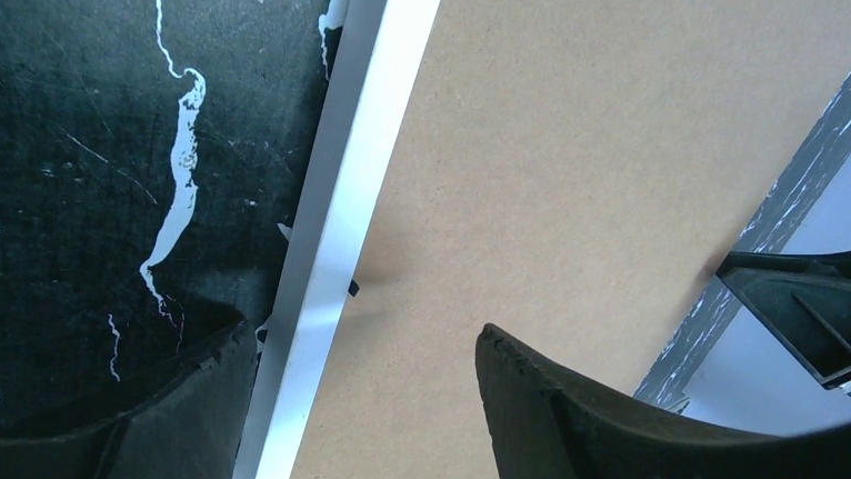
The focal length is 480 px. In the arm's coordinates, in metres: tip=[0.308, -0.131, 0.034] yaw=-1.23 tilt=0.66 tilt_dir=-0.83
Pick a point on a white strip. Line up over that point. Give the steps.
White strip: pixel (388, 27)
Going straight down, the gripper lands at: (345, 310)
Offset right in the image ≈ 0.011 m
Offset up in the image ≈ 0.083 m
Image right, in the arm's axes = (cos(yaw), sin(yaw)) = (cos(-1.23), sin(-1.23)) = (0.334, -0.942)
Image up, in the arm's axes = (-sin(yaw), cos(yaw)) = (0.942, 0.334)
Move = offset right × image right + offset up × image up = 0.011 × (0.334, -0.942) + 0.083 × (0.942, 0.334) = (0.082, 0.017) m
Target = tip + move = (0.308, -0.131) + (0.082, 0.017) = (0.390, -0.114) m
Length of the move = √(0.082² + 0.017²) = 0.084 m
Lined up already (within 0.02 m)? 0.084 ≥ 0.02, so no
